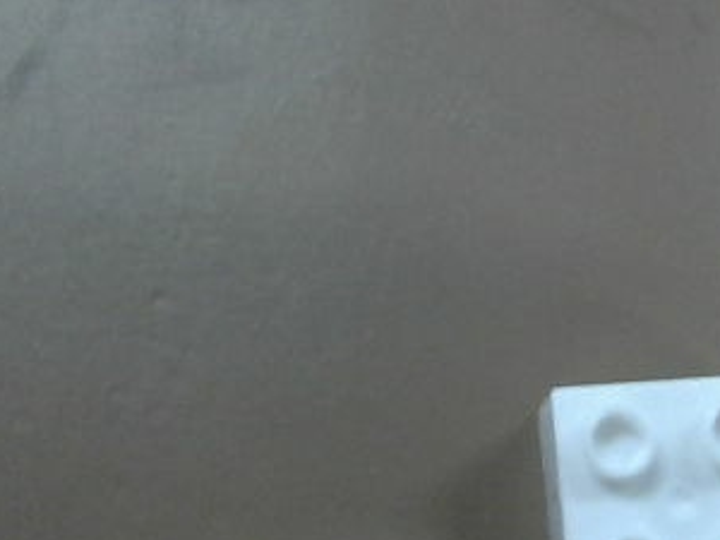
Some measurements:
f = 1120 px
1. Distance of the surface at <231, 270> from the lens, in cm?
17.5 cm.
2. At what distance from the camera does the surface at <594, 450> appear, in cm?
14.3 cm.
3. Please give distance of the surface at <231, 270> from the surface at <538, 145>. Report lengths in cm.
5.2 cm.
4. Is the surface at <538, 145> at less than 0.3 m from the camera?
Yes.
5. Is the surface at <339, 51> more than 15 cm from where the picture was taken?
Yes.
